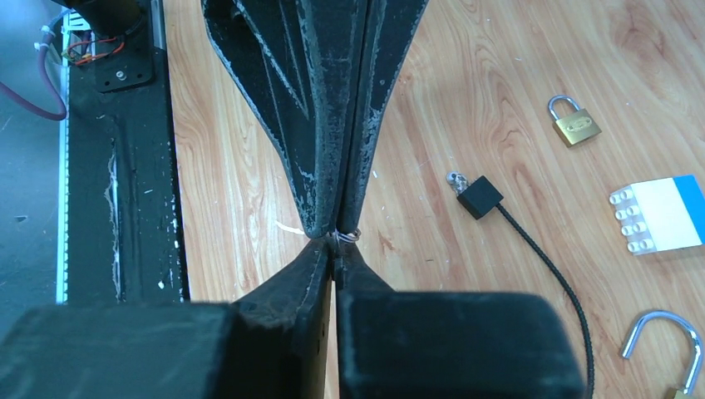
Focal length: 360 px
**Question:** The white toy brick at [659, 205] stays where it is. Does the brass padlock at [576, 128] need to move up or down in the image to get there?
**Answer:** Down

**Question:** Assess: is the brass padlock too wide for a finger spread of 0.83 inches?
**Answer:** Yes

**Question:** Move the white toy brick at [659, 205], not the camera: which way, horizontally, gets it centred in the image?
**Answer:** Left

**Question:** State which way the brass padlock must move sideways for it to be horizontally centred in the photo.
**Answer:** Left

